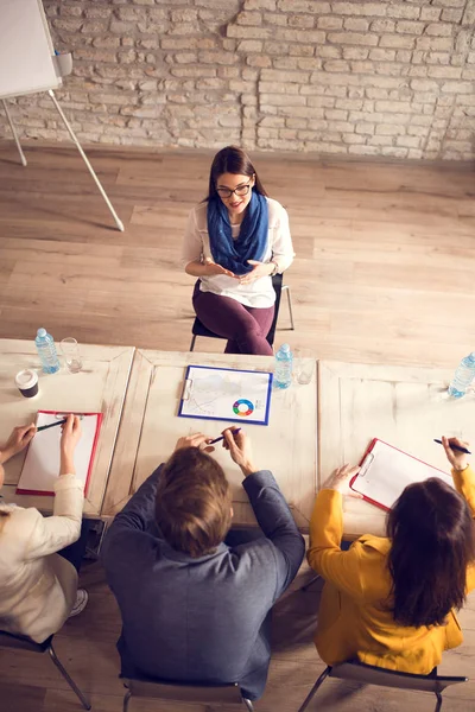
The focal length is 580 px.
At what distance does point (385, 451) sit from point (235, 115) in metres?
2.98

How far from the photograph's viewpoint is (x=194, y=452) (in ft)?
5.59

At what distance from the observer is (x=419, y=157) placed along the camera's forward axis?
14.2 ft

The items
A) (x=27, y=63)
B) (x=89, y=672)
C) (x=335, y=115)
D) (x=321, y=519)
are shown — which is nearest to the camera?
(x=321, y=519)

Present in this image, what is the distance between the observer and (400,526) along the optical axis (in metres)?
1.61

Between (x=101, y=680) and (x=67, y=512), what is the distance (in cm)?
95

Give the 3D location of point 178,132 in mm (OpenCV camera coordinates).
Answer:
(-442, -1683, 4348)

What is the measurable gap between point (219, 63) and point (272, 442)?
289 centimetres

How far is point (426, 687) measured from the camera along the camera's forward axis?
5.47 feet

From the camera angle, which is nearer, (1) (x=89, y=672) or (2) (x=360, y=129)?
(1) (x=89, y=672)

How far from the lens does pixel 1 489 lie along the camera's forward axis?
203cm

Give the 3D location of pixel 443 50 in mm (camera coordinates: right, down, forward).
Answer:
(1311, -1945, 3680)

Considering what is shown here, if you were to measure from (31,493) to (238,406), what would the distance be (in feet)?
2.65

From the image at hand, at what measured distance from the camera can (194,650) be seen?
62.7 inches

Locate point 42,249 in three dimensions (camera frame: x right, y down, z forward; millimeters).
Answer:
(-1336, -727, 3955)

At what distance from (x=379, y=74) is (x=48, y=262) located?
2.54m

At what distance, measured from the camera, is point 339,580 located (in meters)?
1.81

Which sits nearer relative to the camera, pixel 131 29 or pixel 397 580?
pixel 397 580

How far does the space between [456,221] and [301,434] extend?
2.58 metres

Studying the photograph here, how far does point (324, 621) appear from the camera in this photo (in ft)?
6.77

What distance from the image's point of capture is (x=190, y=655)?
1604mm

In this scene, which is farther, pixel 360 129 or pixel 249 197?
pixel 360 129

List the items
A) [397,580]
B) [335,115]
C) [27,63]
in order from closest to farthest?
[397,580] → [27,63] → [335,115]
